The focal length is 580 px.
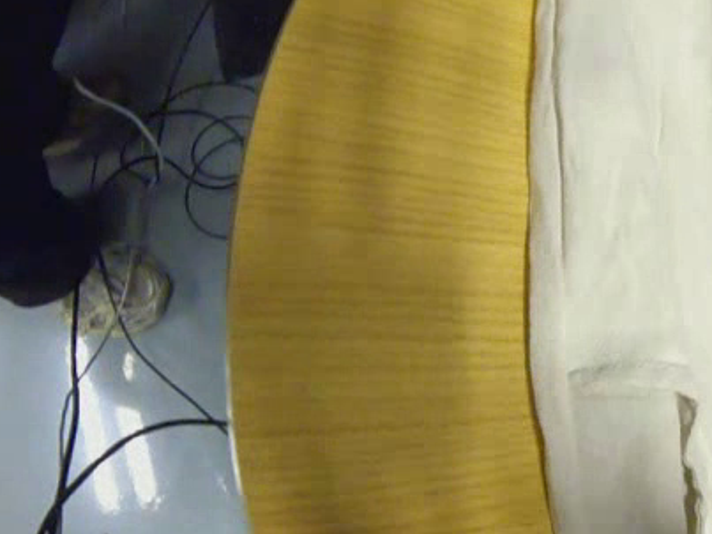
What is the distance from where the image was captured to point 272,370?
13.8 cm

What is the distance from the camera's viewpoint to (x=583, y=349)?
0.527 ft

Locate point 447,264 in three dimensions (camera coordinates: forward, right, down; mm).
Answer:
(157, 26, -1)

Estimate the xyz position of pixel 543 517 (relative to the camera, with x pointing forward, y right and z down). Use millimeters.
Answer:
(152, 52, 87)

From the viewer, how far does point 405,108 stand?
0.160 metres

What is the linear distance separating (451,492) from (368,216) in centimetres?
8.7

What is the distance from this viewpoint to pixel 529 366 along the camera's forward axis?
0.160m

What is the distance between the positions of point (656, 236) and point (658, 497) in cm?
10.7

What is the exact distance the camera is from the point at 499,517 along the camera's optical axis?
148mm

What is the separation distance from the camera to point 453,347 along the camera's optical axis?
154 mm

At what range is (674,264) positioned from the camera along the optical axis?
17.9cm

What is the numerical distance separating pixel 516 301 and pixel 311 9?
0.118 m

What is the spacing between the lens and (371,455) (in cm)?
14.1

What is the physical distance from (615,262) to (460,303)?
5.7cm

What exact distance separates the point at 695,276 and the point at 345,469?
0.149m

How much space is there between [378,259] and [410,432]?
0.170 ft

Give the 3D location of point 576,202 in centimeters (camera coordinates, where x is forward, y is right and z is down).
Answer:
(16.7, 6.7, -2.4)

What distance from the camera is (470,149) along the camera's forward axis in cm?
16.5
